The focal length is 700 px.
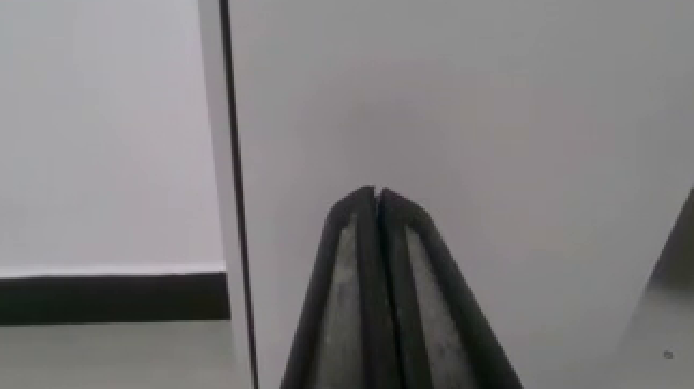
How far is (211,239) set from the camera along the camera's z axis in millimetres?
686

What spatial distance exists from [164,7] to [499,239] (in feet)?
1.074

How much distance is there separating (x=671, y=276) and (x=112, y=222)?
1.696 feet

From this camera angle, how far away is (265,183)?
1.058ft

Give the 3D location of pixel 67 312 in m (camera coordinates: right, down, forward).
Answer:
(-0.292, 0.123, 0.721)

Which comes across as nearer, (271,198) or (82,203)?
(271,198)

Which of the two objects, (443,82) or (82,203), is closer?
(443,82)

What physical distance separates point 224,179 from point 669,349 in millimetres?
432

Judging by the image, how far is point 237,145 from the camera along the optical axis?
30.8cm

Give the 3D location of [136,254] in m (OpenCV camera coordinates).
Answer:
(-0.210, 0.059, 0.692)

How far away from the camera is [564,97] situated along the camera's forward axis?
315 millimetres

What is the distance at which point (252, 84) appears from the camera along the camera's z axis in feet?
0.954

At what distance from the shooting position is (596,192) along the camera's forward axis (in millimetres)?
353

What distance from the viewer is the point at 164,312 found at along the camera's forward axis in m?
0.729

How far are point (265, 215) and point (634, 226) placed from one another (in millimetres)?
190

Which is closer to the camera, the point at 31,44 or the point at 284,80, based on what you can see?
the point at 284,80

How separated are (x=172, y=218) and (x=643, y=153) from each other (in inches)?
17.80

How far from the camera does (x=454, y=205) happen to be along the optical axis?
346 millimetres

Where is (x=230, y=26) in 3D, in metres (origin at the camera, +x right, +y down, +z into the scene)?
(-0.045, -0.064, 0.274)

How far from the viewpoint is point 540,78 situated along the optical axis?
30.7 cm

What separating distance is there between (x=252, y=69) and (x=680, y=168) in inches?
8.33
